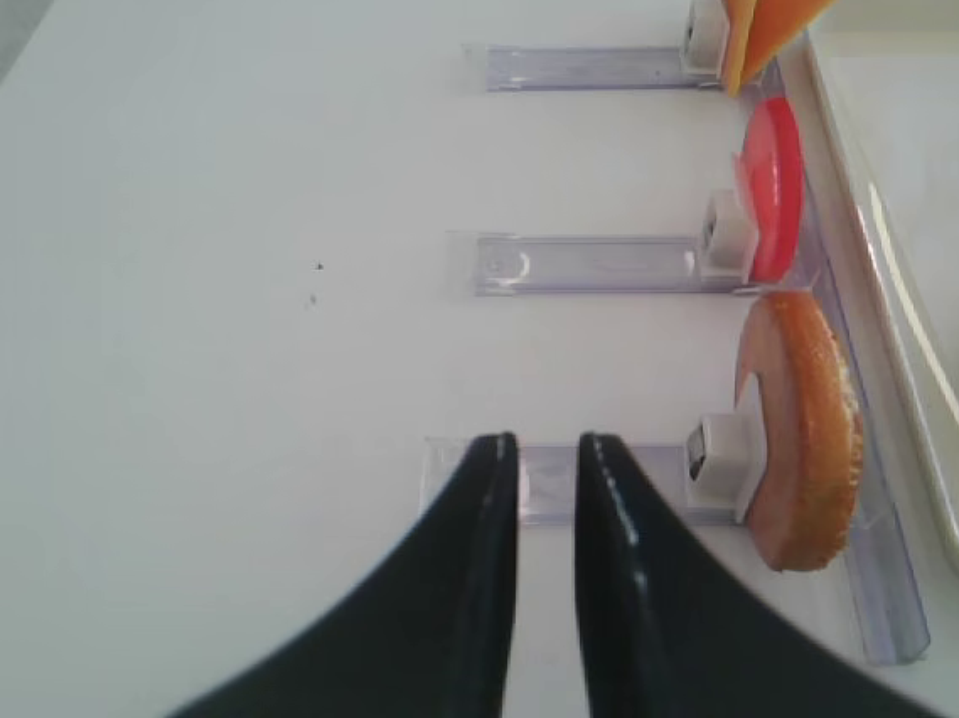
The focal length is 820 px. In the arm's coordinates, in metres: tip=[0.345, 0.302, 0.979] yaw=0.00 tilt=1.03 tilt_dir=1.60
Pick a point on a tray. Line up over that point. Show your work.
Tray: at (949, 85)
Going straight down, the gripper lands at: (571, 712)
Offset right in the picture ≈ 0.205 m
Offset up in the picture ≈ 0.286 m
Picture right, in the arm's axes = (cos(yaw), sin(yaw)) = (cos(0.00), sin(0.00)) = (1.000, 0.000)
Picture up, in the arm's axes = (-sin(yaw), cos(yaw)) = (0.000, 1.000)
Move = offset right × picture right + offset up × picture up = 0.205 × (1.000, 0.000) + 0.286 × (0.000, 1.000) = (0.205, 0.286) m
Target = tip + move = (0.345, 0.302) + (0.205, 0.286) = (0.550, 0.588) m
Length of the move = √(0.205² + 0.286²) = 0.352 m
Already lined up (within 0.02 m)? 0.352 ≥ 0.02, so no
